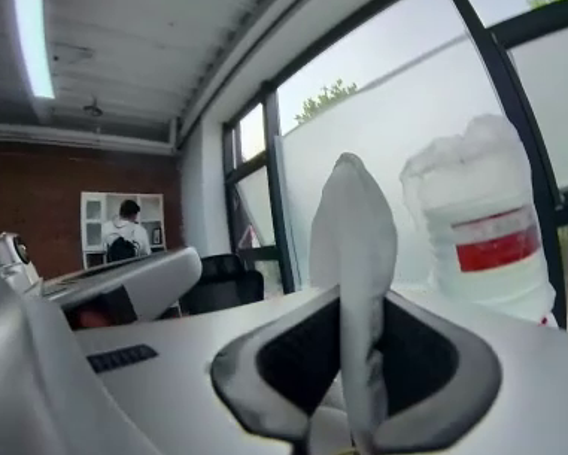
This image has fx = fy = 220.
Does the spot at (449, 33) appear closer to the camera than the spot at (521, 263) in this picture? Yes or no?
No
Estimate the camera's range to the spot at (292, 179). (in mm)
About 1760 mm
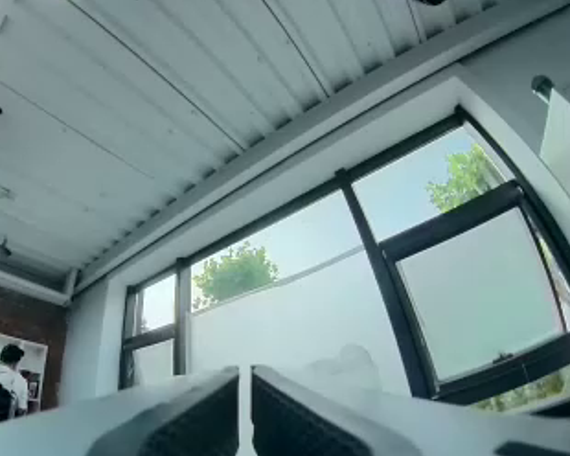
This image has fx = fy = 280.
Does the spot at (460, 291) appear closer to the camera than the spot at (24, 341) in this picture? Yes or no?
Yes
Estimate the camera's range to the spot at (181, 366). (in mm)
About 1960 mm
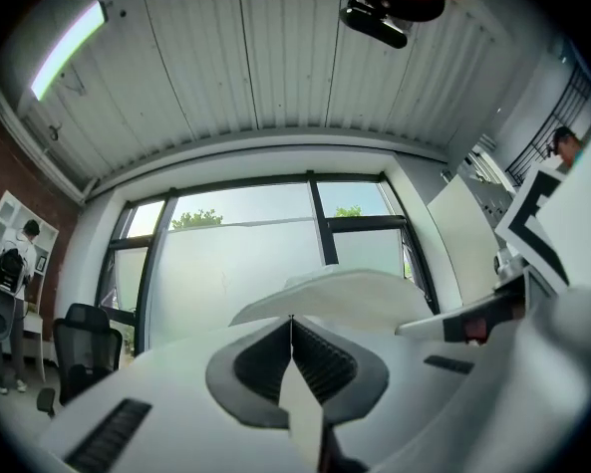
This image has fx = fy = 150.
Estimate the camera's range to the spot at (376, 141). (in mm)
About 1384 mm
